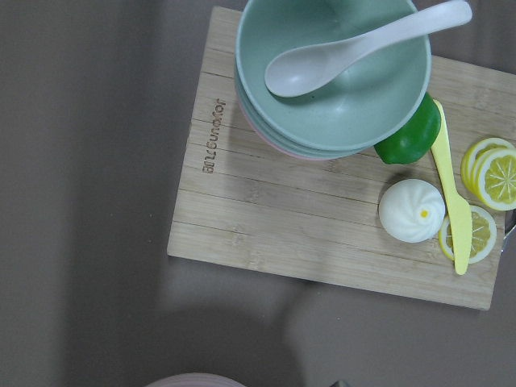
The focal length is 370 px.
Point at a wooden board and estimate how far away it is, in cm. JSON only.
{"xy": [271, 211], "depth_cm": 35.8}
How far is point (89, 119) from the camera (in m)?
0.36
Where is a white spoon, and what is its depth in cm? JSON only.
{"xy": [300, 70], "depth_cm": 28.8}
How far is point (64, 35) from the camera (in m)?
0.35
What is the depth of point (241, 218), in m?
0.36
